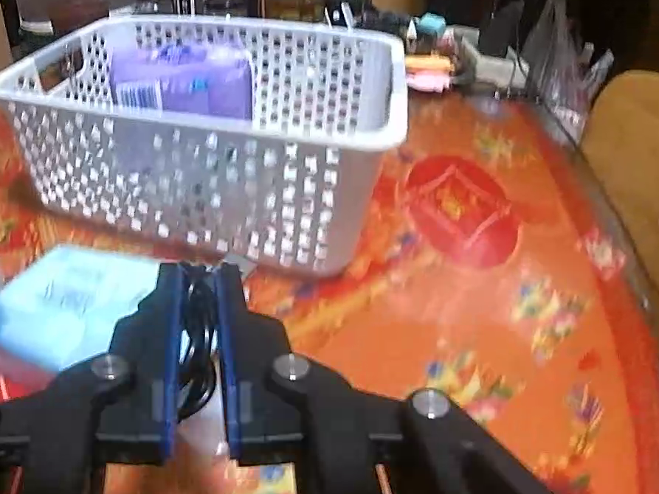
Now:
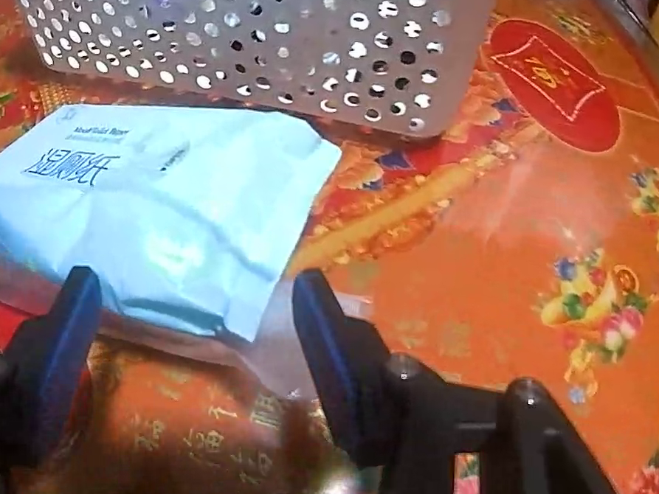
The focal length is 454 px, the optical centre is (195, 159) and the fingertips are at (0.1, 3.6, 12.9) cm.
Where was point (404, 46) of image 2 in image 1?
[303, 218]
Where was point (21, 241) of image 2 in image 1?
[37, 347]
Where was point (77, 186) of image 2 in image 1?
[72, 314]
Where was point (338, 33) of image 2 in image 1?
[256, 207]
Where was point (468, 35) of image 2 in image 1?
[352, 207]
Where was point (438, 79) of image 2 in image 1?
[331, 239]
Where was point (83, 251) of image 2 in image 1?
[76, 358]
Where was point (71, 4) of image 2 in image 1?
[64, 166]
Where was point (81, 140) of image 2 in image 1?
[74, 278]
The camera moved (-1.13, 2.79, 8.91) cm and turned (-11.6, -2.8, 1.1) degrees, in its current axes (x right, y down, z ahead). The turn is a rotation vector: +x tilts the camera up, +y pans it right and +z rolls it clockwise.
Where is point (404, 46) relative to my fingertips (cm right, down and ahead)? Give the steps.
Same point in image 1: (303, 218)
Lens distortion: too large to triangulate
Depth by eye ≈ 17.7 cm
Right of the camera ≈ 9.0 cm
Down from the camera ≈ -4.9 cm
Offset = (right, down, depth) − fingertips = (9.0, -4.9, 17.7) − (0.1, 3.6, 12.9) = (8.9, -8.5, 4.8) cm
Would closing now pinch that exact spot? no
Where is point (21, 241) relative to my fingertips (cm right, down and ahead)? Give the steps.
Same point in image 1: (37, 347)
Lens distortion: too large to triangulate
Depth by eye ≈ 14.8 cm
Right of the camera ≈ -6.0 cm
Down from the camera ≈ 2.8 cm
Offset = (right, down, depth) − fingertips = (-6.0, 2.8, 14.8) − (0.1, 3.6, 12.9) = (-6.1, -0.8, 1.9) cm
Would closing now pinch that exact spot? no
